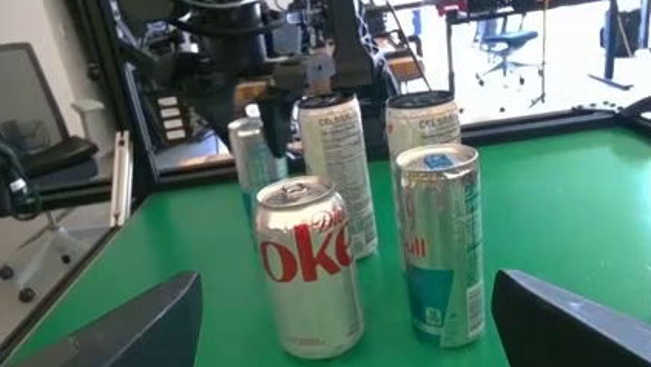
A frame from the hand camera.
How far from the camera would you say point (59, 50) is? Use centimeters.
approx. 339.9 cm
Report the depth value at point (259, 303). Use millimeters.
approx. 451 mm
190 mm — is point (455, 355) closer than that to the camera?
no
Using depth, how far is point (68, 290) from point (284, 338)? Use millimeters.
approx. 286 mm
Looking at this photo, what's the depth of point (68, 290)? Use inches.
approx. 20.5 in
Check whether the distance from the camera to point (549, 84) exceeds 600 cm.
no
